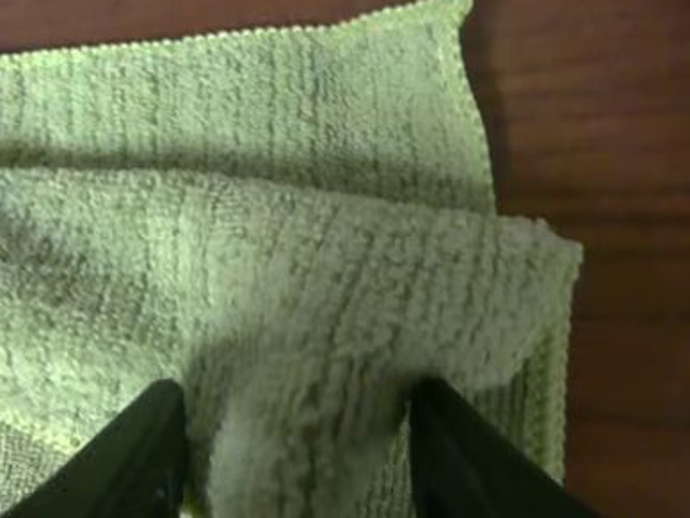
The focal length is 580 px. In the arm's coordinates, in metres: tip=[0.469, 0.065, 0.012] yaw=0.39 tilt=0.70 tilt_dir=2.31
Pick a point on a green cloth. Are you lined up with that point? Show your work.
Green cloth: pixel (40, 230)
Where the gripper would land, going straight down: (288, 424)
Gap right in the image ≈ -0.056 m
Gap up in the image ≈ 0.036 m
Image right, in the arm's axes = (cos(yaw), sin(yaw)) = (cos(0.39), sin(0.39)) = (0.925, 0.380)
Image up, in the arm's axes = (-sin(yaw), cos(yaw)) = (-0.380, 0.925)
Move = gap right · image right + gap up · image up = -0.056 · (0.925, 0.380) + 0.036 · (-0.380, 0.925) = (-0.065, 0.012) m
Goal = tip + move = (0.469, 0.065) + (-0.065, 0.012) = (0.404, 0.077) m
Distance to move = √((-0.065)² + 0.012²) = 0.066 m
Lined up (within 0.02 m)? 0.066 ≥ 0.02, so no
